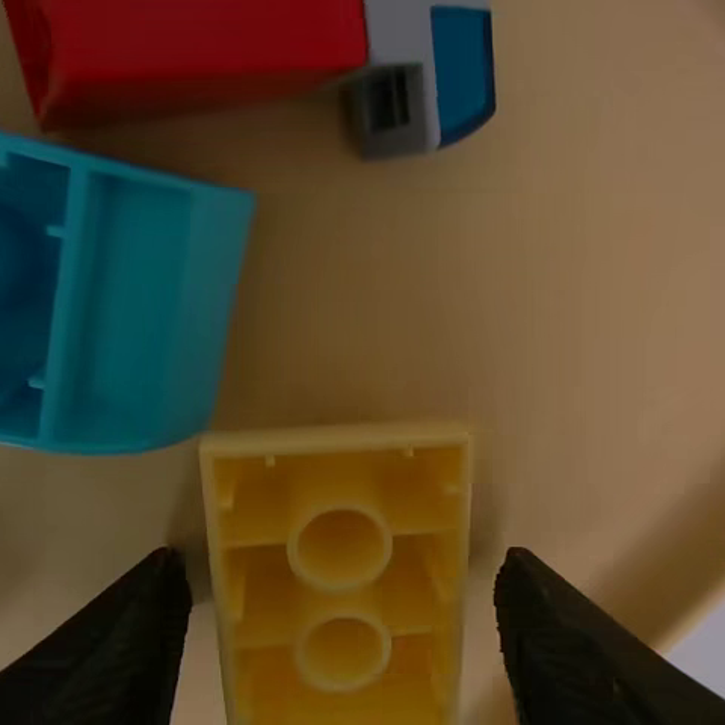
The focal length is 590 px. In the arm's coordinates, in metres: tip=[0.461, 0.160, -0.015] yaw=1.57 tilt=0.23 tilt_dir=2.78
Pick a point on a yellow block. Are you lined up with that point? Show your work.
Yellow block: pixel (342, 589)
Going straight down, the gripper lands at: (339, 582)
Error right in the picture ≈ -0.001 m
Error up in the picture ≈ 0.011 m
Picture right, in the arm's axes = (cos(yaw), sin(yaw)) = (cos(1.57), sin(1.57)) = (0.001, 1.000)
Picture up, in the arm's axes = (-sin(yaw), cos(yaw)) = (-1.000, 0.001)
Move = error right × picture right + error up × picture up = -0.001 × (0.001, 1.000) + 0.011 × (-1.000, 0.001) = (-0.011, -0.001) m
New position = tip + move = (0.461, 0.160) + (-0.011, -0.001) = (0.450, 0.159) m
Length of the move = √((-0.011)² + (-0.001)²) = 0.011 m
Lined up (within 0.02 m)? 0.011 < 0.02, so yes
